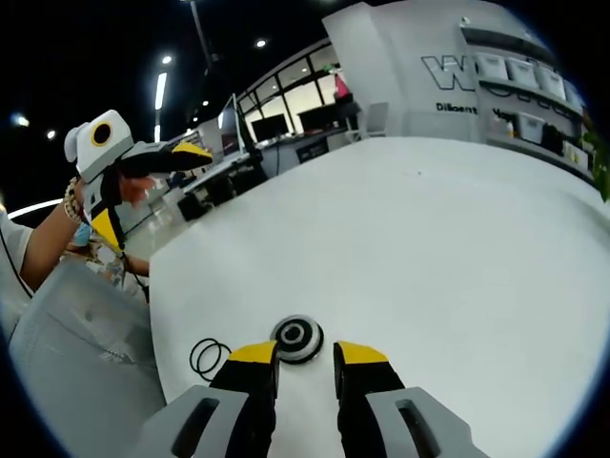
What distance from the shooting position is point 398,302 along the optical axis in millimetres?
166

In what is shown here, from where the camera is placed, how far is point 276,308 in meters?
0.200

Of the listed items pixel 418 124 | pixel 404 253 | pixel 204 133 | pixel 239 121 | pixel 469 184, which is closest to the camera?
pixel 404 253

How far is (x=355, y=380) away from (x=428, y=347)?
0.098m

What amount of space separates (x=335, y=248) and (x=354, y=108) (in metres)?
2.319

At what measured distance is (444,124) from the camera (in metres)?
0.764

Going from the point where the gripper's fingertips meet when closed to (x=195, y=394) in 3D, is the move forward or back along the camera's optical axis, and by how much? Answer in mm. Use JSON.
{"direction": "back", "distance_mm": 81}

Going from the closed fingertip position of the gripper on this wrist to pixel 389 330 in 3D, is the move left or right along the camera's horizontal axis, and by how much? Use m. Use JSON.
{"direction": "right", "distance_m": 0.064}

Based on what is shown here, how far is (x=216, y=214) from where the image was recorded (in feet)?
1.762

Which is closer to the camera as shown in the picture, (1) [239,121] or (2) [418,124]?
(1) [239,121]

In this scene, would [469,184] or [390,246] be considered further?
[469,184]

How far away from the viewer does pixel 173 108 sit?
2712 mm

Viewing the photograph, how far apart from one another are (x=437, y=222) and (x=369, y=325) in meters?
0.185

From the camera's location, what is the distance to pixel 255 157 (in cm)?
71.1

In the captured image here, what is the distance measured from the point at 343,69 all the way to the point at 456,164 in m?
2.184

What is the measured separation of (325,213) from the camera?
0.349 meters

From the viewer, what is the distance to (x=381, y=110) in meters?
1.713

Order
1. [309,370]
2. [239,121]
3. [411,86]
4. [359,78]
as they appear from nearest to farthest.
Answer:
[309,370] → [239,121] → [411,86] → [359,78]

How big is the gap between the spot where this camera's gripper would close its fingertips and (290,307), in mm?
76

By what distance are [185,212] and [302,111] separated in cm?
283.4

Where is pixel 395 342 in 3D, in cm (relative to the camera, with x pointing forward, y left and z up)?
(13.6, -7.0, -8.1)

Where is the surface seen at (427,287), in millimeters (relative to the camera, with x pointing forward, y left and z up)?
(167, -116, -45)

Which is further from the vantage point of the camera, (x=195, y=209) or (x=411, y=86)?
(x=195, y=209)

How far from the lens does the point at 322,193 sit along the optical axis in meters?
0.433

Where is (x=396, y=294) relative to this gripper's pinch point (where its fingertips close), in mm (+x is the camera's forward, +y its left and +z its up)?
(49, -80, 11)

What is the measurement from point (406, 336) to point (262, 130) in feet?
8.879

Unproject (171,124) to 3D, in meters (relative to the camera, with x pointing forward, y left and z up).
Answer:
(3.192, 3.064, 2.615)
